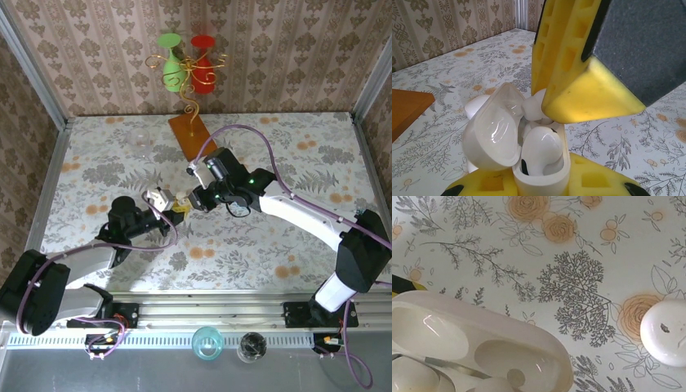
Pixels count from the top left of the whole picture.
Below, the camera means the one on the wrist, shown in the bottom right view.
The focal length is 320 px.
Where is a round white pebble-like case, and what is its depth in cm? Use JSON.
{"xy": [678, 332], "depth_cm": 22.3}
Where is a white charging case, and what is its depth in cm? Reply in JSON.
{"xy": [475, 351], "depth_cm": 9.1}
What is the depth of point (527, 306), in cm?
27.8
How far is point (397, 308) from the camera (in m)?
0.090
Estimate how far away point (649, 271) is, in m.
0.258
